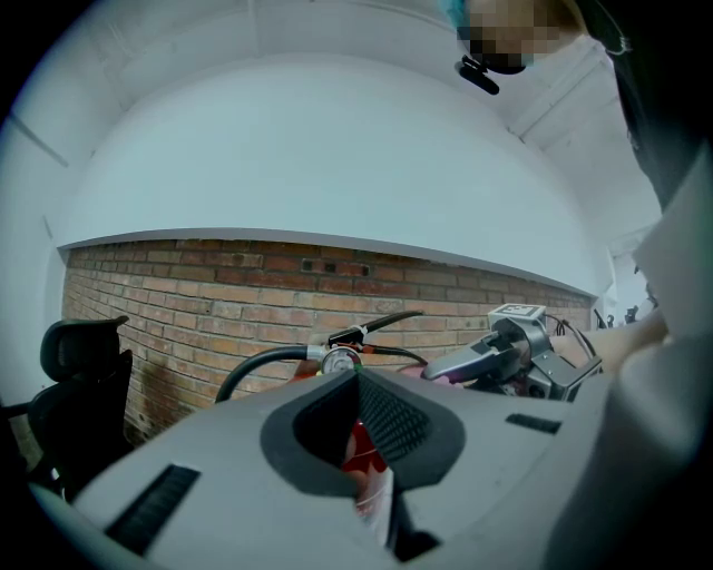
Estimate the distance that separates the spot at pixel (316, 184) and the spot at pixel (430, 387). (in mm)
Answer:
The distance is about 509 mm.
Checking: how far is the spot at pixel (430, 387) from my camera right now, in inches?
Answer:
3.1 in, roughly.
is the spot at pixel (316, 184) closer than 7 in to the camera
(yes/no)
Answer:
No.
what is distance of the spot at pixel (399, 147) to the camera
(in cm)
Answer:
Depth: 48.6 cm.
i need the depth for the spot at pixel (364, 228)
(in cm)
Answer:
The spot at pixel (364, 228) sits about 43.5 cm away.
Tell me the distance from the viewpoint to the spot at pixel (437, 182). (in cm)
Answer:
Estimated at 49.3 cm.
